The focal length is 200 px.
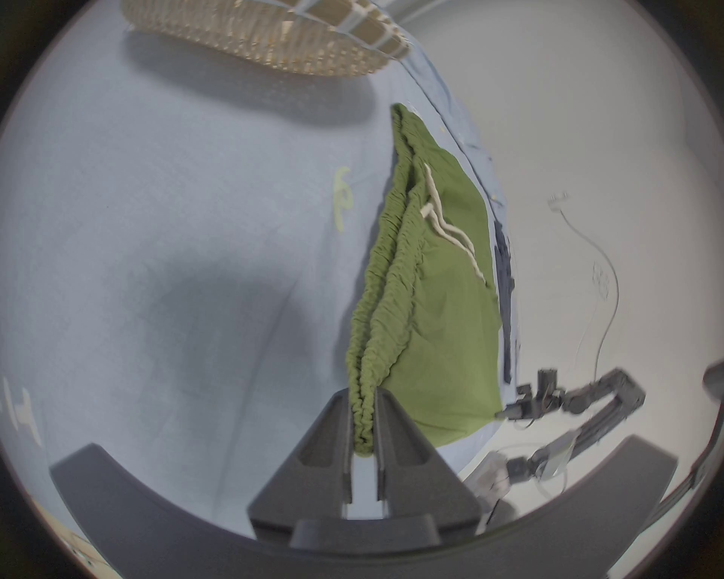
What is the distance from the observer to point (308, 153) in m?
0.112

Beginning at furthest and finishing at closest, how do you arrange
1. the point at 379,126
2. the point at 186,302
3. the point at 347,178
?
the point at 379,126 > the point at 347,178 > the point at 186,302

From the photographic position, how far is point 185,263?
6.3 cm

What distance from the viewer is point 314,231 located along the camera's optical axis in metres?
0.109

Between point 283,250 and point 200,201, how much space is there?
0.047m

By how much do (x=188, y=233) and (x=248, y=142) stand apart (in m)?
0.063

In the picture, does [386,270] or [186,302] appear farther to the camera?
[386,270]

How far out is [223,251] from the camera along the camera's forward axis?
0.246 feet

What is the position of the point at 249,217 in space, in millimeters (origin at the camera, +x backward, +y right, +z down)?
(-84, -55, -35)

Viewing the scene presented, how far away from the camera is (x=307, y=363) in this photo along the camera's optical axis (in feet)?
0.313

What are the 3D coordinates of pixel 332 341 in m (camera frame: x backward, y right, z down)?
(-0.108, -0.017, 0.029)

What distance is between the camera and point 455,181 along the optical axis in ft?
0.807

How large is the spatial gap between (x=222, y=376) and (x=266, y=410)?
2.6cm

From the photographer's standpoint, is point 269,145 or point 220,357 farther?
point 269,145

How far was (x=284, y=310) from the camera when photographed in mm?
92

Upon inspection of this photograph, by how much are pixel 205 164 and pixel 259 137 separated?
3.8cm

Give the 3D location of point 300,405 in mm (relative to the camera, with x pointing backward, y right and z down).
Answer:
(-88, -31, 59)

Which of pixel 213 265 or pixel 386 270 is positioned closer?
pixel 213 265

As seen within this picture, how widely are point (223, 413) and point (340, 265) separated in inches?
3.90

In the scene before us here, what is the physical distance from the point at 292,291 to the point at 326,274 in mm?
23

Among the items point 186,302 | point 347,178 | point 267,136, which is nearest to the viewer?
point 186,302

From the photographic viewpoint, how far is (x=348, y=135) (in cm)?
14.1

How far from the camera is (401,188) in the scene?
0.165 m
